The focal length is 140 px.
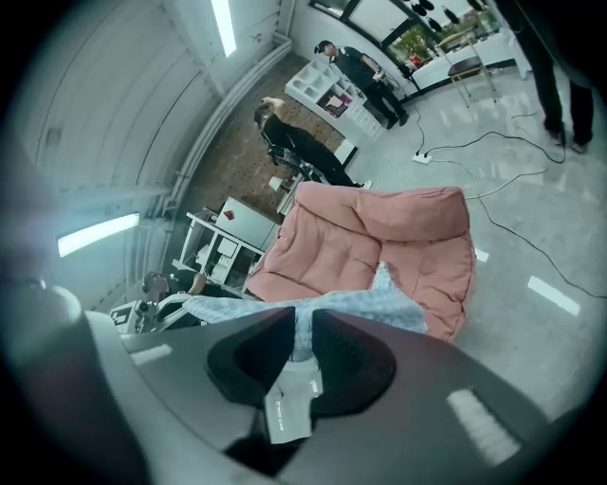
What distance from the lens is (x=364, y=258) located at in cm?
63.6

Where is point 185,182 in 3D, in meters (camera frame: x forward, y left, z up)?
(2.016, 2.182, 0.993)

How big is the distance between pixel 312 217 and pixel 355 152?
279.1 centimetres

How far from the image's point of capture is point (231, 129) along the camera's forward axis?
2118 mm

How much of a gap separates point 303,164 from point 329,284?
143.6 cm

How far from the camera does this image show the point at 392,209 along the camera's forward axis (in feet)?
1.536

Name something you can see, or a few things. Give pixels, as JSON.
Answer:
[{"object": "garment", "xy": [342, 308]}, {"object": "white label", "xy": [288, 407]}]

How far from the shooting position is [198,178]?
88.43 inches

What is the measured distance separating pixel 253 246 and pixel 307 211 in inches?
71.63

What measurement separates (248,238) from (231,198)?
2.232 ft

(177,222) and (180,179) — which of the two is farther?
(177,222)

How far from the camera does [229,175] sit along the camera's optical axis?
2.391 m

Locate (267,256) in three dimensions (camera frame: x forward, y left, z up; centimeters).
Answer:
(68.9, 19.3, -9.3)

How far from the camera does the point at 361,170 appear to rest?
207.8 centimetres

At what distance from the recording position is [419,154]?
1.098m

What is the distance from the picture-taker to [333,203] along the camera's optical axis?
64.6 centimetres

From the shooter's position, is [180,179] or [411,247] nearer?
[411,247]

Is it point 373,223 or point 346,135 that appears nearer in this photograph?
point 373,223
